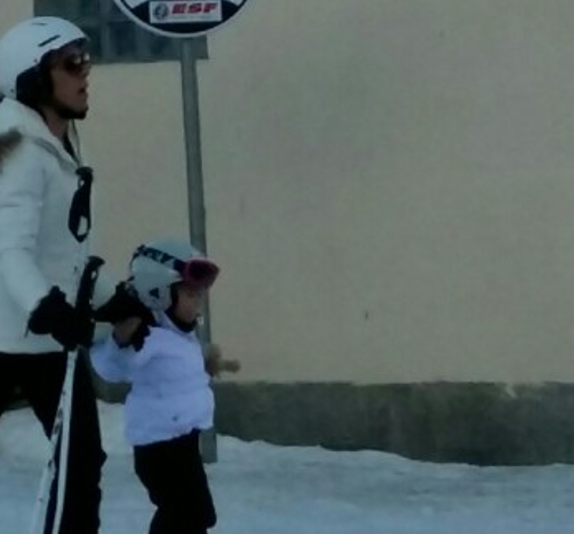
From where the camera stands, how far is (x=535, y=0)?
62.8 ft

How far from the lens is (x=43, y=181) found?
41.5ft

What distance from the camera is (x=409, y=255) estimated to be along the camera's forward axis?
64.2ft

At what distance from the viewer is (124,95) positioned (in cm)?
2046

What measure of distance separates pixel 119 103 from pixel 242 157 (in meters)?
0.74

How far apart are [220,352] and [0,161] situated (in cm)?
750

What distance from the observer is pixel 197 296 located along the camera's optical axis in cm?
1398

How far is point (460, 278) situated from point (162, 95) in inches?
66.0

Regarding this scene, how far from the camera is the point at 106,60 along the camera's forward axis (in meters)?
20.0

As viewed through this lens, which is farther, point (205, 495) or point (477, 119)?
point (477, 119)

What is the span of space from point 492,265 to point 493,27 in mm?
933

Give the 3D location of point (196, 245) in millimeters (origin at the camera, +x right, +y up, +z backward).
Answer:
(-329, 78, -17857)

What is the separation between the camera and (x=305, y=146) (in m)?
19.8

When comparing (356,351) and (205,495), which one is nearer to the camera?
(205,495)

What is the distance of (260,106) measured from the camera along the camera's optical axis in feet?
65.3

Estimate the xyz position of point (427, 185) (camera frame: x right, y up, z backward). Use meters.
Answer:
(0.55, 0.32, -19.47)

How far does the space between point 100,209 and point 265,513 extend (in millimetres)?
3358

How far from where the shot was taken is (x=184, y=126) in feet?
61.1

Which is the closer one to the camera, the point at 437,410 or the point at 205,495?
the point at 205,495

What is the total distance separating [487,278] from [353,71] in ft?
3.33

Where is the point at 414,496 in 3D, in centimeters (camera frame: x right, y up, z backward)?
(47, -84, -1808)
